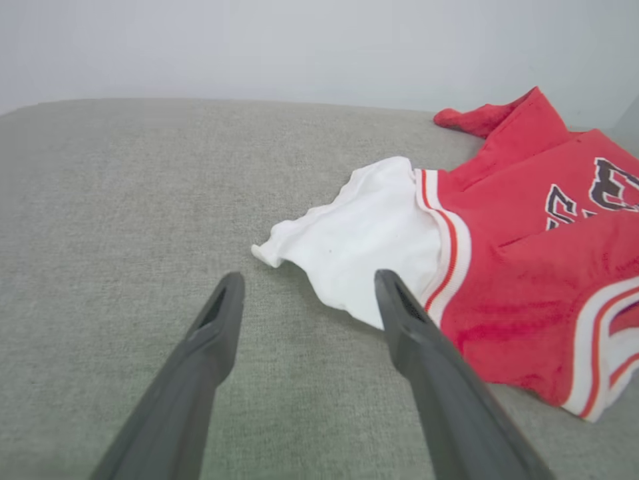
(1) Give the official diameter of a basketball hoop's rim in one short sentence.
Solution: A basketball hoop's rim is 18 inches (about 46 cm) in diameter.
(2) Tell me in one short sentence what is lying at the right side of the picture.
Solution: It is a red piece of clothing with white trim and dark lettering.
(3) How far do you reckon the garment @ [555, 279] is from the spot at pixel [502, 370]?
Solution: 7 cm.
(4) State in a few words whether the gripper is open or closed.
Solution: It is open
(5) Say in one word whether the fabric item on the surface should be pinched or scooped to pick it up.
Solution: Pinched
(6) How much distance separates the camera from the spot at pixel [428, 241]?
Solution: 19 cm.
